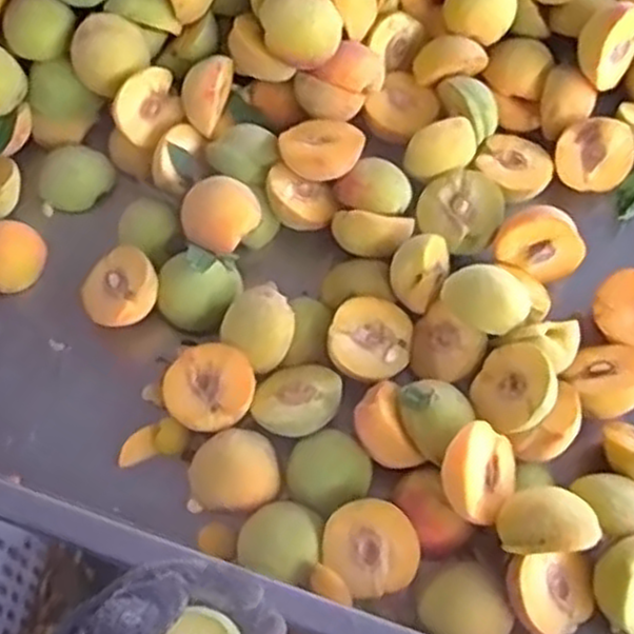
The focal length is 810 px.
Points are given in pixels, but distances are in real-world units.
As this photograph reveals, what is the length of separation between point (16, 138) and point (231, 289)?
0.778 ft

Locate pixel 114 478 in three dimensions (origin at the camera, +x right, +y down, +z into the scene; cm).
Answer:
(-14.2, 11.3, 56.3)

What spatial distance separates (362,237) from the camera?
0.61 meters

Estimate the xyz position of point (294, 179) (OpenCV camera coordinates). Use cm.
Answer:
(-1.8, -10.7, 64.7)

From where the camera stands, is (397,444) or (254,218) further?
(254,218)

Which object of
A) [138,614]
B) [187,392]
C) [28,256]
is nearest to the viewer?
[138,614]

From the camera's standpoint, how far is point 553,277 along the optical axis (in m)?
0.63

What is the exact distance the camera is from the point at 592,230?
2.182ft

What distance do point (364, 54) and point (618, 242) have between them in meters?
0.25

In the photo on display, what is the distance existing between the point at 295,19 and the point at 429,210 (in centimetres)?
17.5

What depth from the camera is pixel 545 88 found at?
2.215ft

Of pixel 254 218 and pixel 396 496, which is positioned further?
pixel 254 218

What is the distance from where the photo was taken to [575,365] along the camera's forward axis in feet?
1.89

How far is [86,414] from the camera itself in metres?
0.59

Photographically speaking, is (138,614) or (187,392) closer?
(138,614)

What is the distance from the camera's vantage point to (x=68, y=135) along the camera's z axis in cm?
69.3

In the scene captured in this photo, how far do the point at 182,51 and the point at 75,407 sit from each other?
0.30 m

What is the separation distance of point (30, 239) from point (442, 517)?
0.38 metres

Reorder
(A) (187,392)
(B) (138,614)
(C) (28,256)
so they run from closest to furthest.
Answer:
(B) (138,614)
(A) (187,392)
(C) (28,256)

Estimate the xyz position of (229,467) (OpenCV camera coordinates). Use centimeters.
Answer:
(-5.9, 10.0, 53.7)

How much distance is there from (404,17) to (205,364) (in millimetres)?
343

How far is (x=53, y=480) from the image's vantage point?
22.06 inches

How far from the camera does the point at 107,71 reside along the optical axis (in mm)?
647
